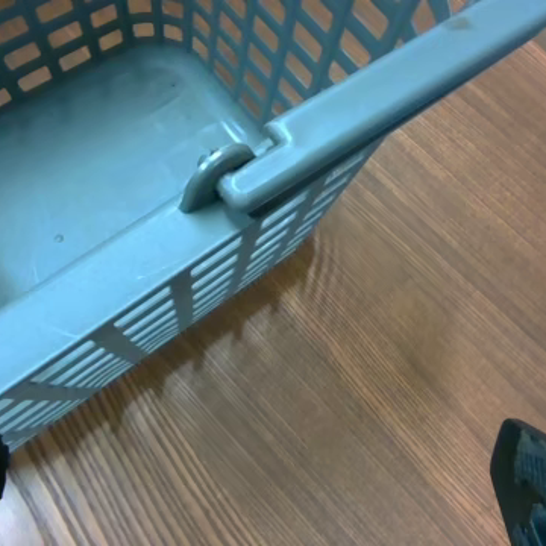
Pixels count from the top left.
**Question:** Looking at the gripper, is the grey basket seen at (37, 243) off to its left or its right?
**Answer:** left

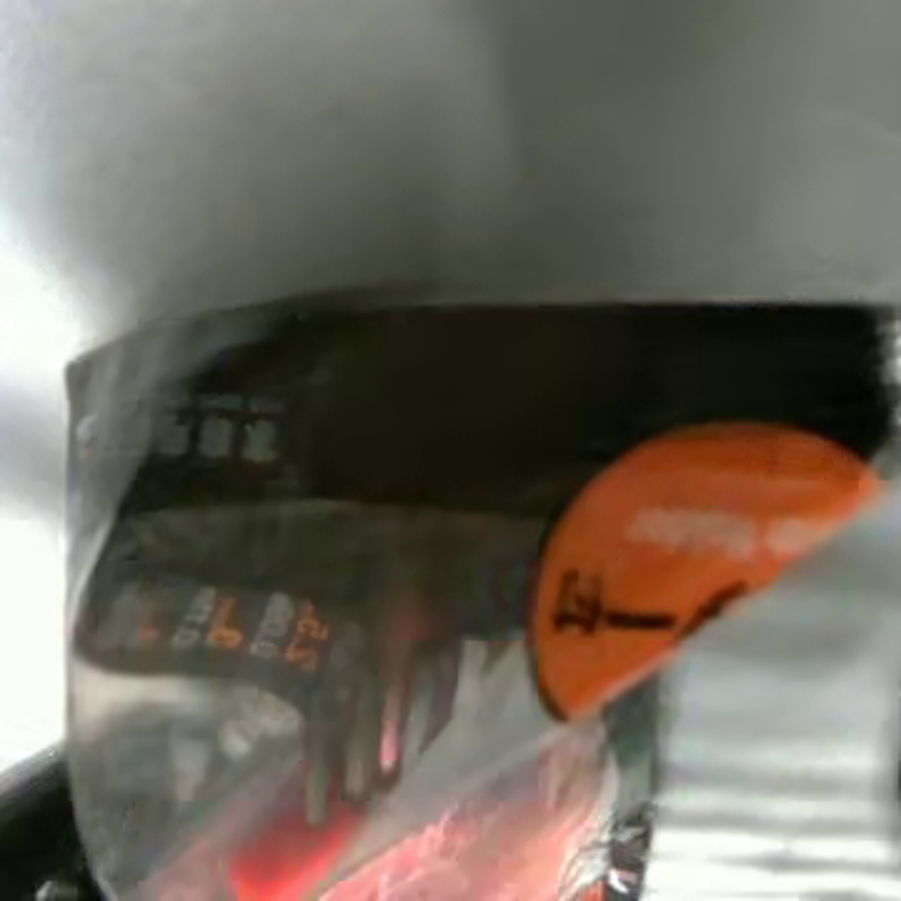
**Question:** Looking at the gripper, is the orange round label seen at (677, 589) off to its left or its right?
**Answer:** right

